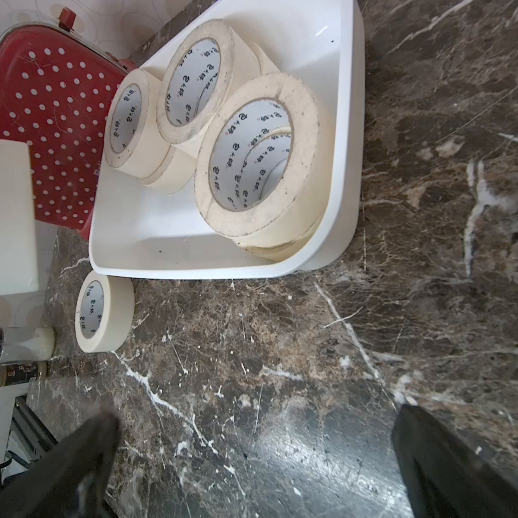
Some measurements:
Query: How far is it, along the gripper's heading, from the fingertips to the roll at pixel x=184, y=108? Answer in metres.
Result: 0.287 metres.
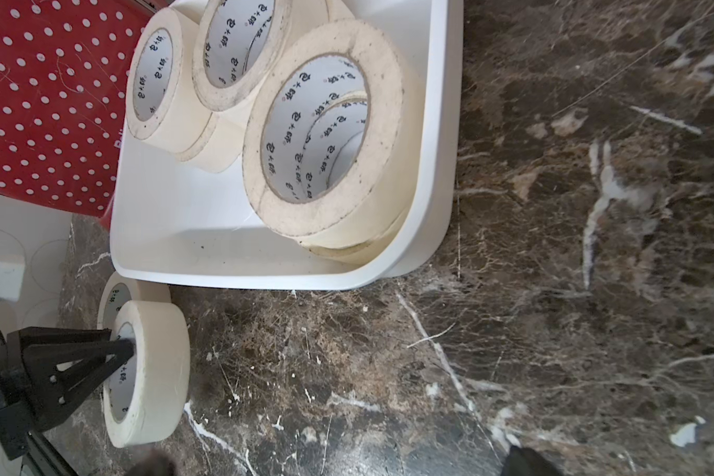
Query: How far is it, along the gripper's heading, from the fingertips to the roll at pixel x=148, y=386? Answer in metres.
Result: 0.149 metres.
